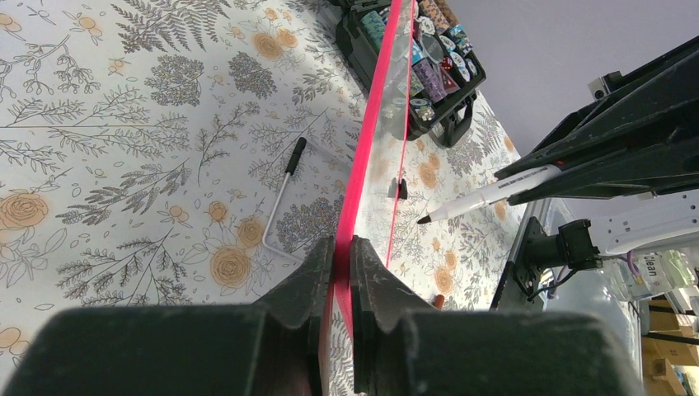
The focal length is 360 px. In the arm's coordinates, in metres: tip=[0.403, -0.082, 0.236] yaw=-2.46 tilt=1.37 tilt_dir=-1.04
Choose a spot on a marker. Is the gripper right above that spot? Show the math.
Marker: pixel (527, 179)
Where the gripper would land: (196, 310)
Gap right in the picture: about 0.086 m
Gap up in the picture: about 0.042 m
Picture right, in the arm's axes = (cos(yaw), sin(yaw)) = (cos(-2.46), sin(-2.46)) = (-0.777, -0.630)
Picture up, in the arm's axes = (-sin(yaw), cos(yaw)) = (0.630, -0.777)
Move = gap right * picture right + gap up * picture up = 0.086 * (-0.777, -0.630) + 0.042 * (0.630, -0.777) = (-0.040, -0.087) m
Goal = tip + move = (0.403, -0.082) + (-0.040, -0.087) = (0.363, -0.169) m
Length of the move = sqrt((-0.040)^2 + (-0.087)^2) = 0.096 m
Lined up (within 0.02 m)? 0.096 >= 0.02, so no
